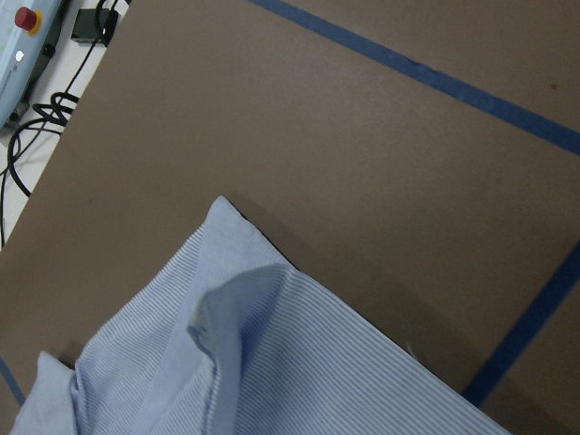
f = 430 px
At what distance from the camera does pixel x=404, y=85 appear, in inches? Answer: 10.3
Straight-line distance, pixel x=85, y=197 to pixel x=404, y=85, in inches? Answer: 11.2
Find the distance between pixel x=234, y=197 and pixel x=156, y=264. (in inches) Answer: 3.3
